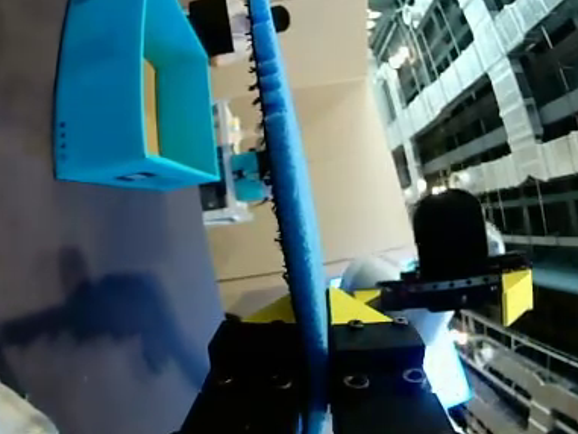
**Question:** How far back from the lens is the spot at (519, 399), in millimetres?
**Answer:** Approximately 4378 millimetres.

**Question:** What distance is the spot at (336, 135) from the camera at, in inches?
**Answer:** Approximately 97.6 inches.

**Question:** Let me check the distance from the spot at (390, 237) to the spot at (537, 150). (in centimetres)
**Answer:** Approximately 322.0 centimetres.

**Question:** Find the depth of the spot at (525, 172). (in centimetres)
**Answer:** Approximately 392.3 centimetres.

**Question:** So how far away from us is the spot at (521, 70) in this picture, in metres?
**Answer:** Approximately 3.544 metres.

